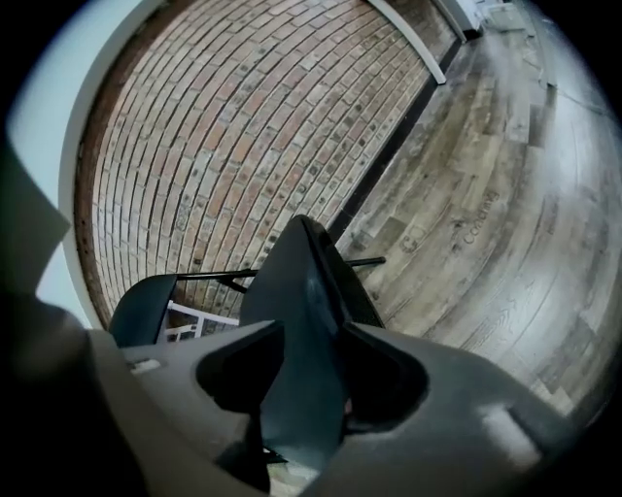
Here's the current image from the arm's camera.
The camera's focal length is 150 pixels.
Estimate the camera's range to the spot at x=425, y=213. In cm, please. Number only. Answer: 45.2
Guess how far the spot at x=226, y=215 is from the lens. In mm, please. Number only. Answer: 567
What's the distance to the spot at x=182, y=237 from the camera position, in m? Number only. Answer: 0.532
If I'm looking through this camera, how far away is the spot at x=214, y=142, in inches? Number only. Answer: 16.3
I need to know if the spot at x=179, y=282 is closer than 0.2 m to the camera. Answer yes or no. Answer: no
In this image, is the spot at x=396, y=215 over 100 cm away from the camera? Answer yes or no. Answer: no
